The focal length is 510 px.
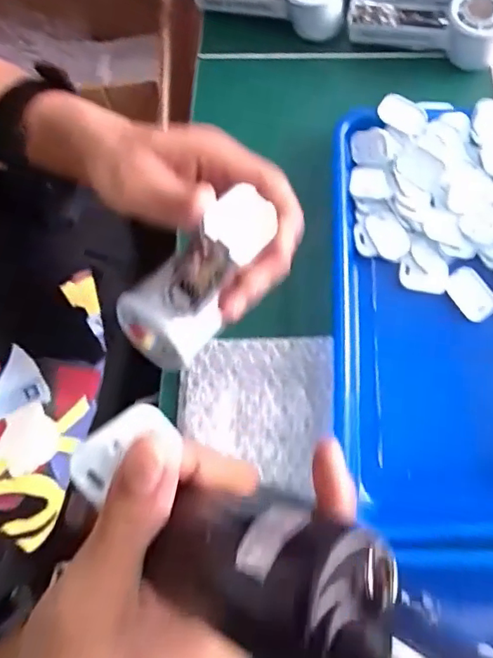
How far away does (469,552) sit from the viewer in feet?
1.197

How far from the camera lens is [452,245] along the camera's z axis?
39.0 centimetres

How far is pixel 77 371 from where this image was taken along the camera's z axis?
1.369ft

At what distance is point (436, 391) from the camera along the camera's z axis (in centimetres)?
41.7

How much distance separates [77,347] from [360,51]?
36.6 centimetres

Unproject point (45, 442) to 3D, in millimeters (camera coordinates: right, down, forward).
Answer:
(-130, 67, 418)

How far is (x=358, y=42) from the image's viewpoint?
442mm

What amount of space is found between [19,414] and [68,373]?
36mm

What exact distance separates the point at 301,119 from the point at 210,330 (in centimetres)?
32.5

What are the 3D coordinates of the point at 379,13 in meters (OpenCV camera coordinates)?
(0.124, -0.300, 0.414)

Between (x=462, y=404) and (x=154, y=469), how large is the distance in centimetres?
28.6

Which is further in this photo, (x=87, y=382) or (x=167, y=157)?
(x=87, y=382)

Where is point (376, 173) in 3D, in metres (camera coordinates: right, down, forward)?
(0.115, -0.136, 0.416)

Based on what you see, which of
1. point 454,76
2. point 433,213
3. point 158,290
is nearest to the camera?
point 158,290

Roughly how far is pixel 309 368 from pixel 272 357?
0.102 ft

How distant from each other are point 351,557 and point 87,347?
0.302m

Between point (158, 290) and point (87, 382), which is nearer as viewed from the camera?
point (158, 290)

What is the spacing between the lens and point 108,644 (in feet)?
0.732

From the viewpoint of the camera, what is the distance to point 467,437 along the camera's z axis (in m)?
0.406

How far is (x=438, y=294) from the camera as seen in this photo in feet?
1.336

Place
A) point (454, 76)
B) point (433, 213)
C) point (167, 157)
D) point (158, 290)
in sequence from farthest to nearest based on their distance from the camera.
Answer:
point (454, 76), point (433, 213), point (158, 290), point (167, 157)

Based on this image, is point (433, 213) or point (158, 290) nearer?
point (158, 290)

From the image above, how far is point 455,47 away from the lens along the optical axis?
398mm
